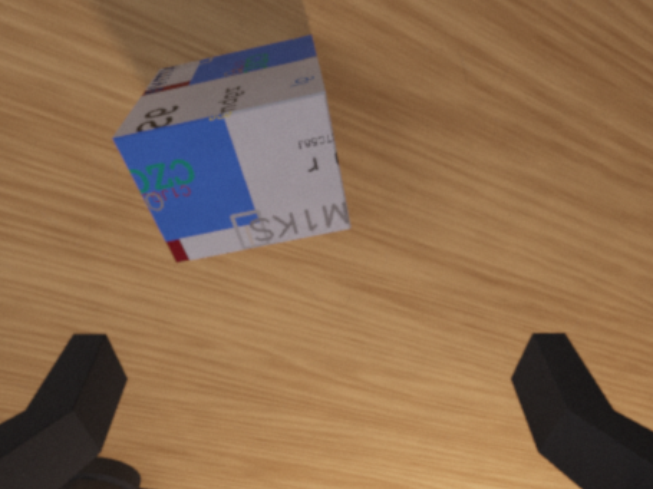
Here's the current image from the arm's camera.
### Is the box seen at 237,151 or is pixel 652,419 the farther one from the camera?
pixel 652,419

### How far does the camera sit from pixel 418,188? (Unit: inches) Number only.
11.7

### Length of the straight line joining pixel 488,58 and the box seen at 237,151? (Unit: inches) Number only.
6.2

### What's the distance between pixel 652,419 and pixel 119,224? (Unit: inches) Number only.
22.6

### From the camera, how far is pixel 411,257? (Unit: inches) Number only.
13.1

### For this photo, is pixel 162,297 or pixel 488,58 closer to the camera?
pixel 488,58

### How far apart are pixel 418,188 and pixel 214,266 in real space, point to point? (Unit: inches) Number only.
6.0

